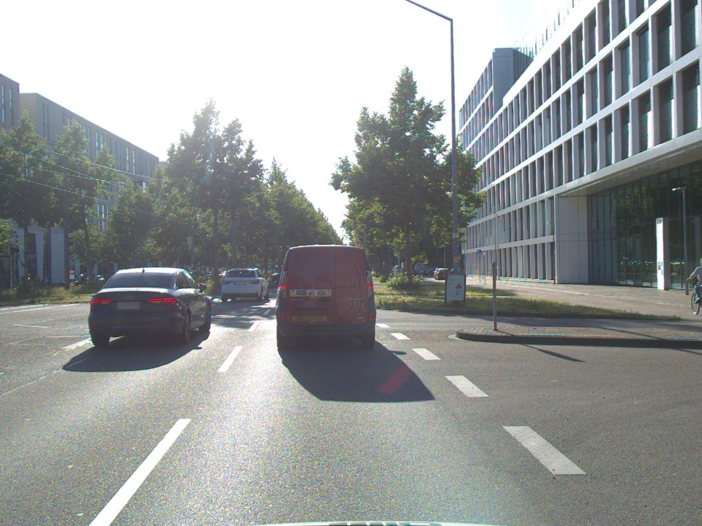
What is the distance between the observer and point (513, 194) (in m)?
70.8

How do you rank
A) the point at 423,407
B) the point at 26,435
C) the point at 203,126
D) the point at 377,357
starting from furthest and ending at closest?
the point at 203,126
the point at 377,357
the point at 423,407
the point at 26,435

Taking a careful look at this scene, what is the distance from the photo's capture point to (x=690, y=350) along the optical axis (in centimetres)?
1187

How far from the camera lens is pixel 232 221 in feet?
139

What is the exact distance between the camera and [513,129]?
2692 inches

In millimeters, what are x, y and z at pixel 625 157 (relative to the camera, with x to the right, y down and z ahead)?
(15832, -5782, 40821)

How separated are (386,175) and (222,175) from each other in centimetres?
979

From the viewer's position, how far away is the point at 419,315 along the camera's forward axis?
21299mm

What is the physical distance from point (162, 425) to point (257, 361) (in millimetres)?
4228

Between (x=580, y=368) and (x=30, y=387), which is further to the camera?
(x=580, y=368)

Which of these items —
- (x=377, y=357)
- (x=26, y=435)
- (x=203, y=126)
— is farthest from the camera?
(x=203, y=126)

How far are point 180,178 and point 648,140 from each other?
82.4 ft

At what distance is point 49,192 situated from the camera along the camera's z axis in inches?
1585

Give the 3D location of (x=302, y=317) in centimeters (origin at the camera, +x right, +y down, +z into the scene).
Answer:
(-80, 85, 1165)

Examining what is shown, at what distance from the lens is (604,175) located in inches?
1729

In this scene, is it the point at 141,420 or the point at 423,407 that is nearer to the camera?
the point at 141,420

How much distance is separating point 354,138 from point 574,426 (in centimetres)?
3510

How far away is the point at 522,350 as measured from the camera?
12.1 meters

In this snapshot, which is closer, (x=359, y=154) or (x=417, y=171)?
(x=417, y=171)

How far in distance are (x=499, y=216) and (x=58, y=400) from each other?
73985 millimetres

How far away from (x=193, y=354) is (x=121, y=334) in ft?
4.17

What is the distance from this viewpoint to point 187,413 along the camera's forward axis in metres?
7.17

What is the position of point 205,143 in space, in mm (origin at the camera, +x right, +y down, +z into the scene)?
(-8118, -6333, 39440)
